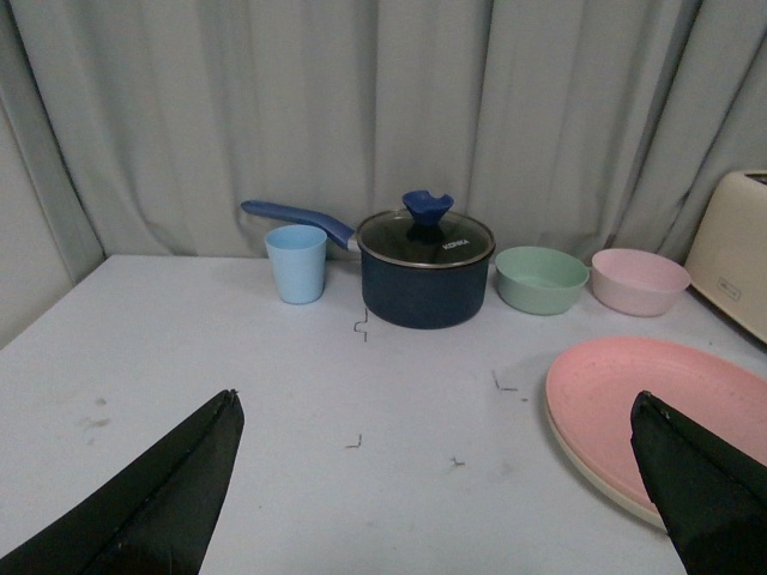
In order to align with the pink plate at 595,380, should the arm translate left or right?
right
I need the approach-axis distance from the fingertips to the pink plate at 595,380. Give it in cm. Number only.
29.0
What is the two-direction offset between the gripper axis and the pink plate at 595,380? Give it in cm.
20.2 right and 24.2 down
